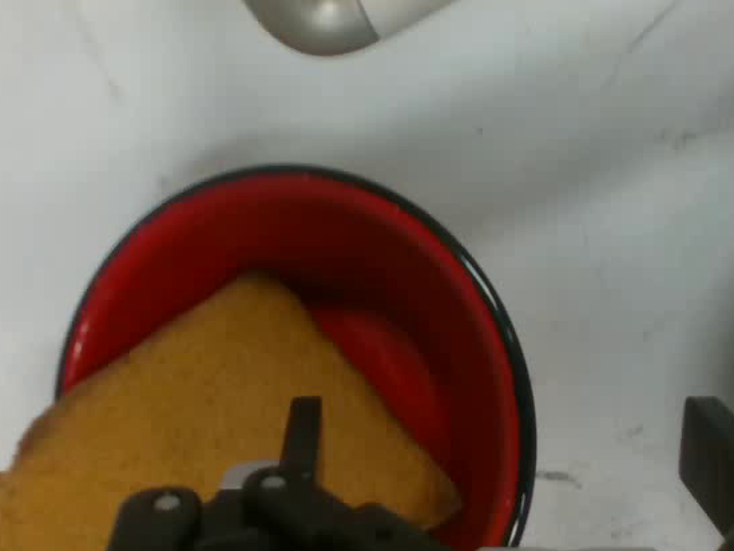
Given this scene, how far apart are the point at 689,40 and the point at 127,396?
8.83 inches

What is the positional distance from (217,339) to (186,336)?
1.1 centimetres

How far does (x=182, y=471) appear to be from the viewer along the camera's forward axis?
25.0cm

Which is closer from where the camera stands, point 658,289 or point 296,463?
point 296,463

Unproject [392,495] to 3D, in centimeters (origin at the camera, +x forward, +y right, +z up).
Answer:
(25.8, 0.8, -7.0)

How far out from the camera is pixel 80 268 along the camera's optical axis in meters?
0.360

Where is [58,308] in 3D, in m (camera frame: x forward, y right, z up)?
(0.364, -0.138, -0.015)

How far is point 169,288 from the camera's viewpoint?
0.292m

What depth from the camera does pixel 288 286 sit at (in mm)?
307

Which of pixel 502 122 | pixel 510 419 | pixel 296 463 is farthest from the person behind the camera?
pixel 502 122

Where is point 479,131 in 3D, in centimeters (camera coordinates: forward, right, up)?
(30.5, 4.2, 5.4)

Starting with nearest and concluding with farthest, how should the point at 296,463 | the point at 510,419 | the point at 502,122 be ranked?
the point at 296,463
the point at 510,419
the point at 502,122

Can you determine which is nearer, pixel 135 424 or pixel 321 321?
pixel 135 424

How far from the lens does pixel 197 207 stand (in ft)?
0.905

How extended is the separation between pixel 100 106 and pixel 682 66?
0.784 feet

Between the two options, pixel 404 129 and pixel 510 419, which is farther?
pixel 404 129

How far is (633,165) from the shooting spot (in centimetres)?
28.7

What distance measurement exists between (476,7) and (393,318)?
4.80 inches

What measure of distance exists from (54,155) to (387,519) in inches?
11.91

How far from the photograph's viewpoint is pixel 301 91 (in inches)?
12.94

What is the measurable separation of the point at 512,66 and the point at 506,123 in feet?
0.070

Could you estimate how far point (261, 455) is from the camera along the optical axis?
10.07 inches

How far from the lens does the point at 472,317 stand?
0.259m
